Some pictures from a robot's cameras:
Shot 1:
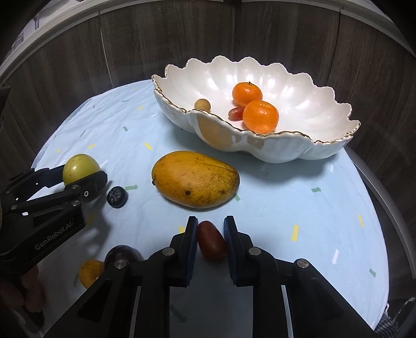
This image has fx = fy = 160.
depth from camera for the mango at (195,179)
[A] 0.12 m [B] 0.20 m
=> A
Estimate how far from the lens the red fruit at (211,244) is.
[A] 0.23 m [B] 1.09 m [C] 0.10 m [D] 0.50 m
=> C
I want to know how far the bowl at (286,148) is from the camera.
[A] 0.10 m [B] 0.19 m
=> A
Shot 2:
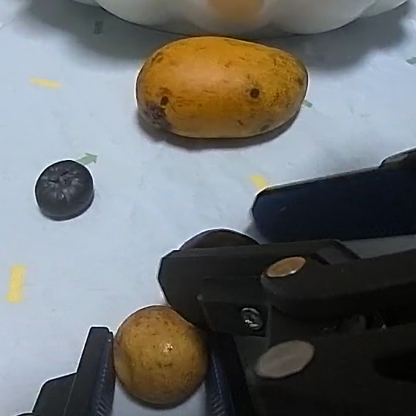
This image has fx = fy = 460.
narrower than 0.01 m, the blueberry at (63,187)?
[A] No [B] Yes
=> A
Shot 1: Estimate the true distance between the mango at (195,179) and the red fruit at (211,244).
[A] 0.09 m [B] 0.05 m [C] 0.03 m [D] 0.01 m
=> B
